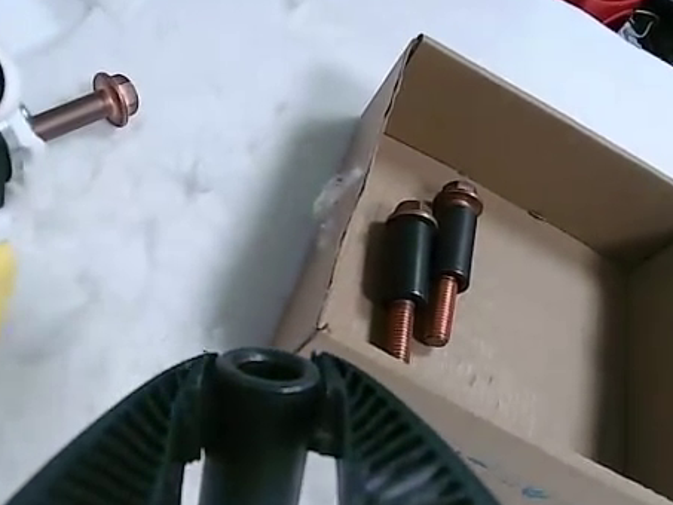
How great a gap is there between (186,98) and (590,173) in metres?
0.174

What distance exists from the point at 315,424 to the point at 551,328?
7.62 inches

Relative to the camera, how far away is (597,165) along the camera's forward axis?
0.293 meters

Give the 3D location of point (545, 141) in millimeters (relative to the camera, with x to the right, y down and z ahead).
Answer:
(88, -47, 291)

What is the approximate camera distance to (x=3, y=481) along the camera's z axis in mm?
175

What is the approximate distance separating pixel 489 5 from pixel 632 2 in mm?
931

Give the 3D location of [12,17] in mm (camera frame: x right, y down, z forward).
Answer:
(-126, -92, 259)

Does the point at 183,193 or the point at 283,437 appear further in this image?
the point at 183,193

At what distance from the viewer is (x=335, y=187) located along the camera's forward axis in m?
0.223

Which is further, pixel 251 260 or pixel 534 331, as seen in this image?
pixel 534 331

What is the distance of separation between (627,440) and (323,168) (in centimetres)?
16.5

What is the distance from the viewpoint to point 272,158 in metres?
0.275

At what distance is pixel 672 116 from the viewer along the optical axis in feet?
1.386

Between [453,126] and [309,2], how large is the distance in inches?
4.08

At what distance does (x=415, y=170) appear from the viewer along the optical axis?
303 mm

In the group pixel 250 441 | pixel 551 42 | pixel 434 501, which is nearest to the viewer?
pixel 434 501

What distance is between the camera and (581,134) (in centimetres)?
28.5

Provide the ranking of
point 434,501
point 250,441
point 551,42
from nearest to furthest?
point 434,501
point 250,441
point 551,42

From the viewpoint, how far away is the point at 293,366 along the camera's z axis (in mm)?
125

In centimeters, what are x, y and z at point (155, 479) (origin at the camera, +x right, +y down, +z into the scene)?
(-2.6, 3.2, 9.3)

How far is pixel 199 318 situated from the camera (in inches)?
8.84

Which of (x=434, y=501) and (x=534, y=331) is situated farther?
(x=534, y=331)

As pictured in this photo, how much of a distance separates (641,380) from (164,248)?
202mm
